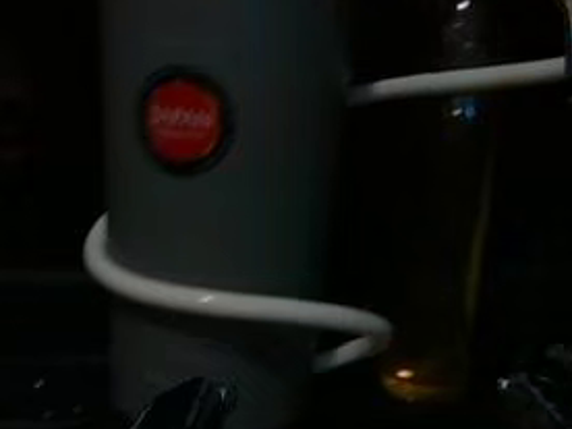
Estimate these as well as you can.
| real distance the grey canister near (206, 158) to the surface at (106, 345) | 18 cm |
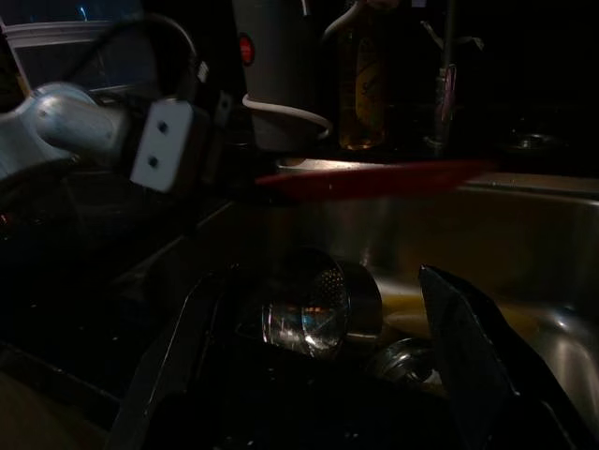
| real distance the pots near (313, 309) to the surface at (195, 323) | 42 cm |
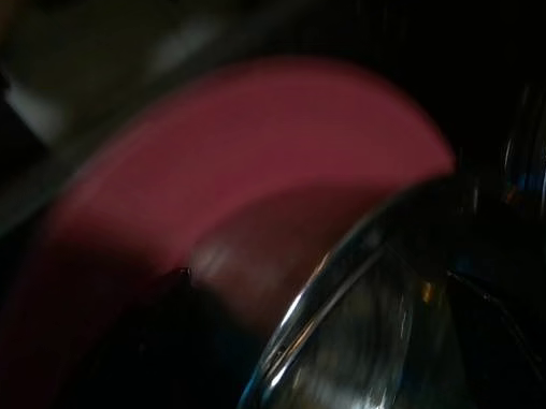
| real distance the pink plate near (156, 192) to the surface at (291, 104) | 5 cm |
